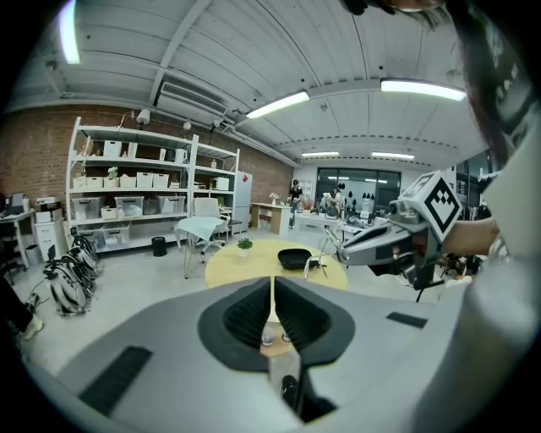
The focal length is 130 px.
Guess how far the case at <294, 259> is from the lens. [feet] No need to be exact.
About 2 feet.

How far from the camera would you say the point at <336, 162> is in feet? No need to be exact.
About 15 feet.

Estimate the camera's range to the point at <306, 150>. [feet] No need to be exact.
About 14 feet.

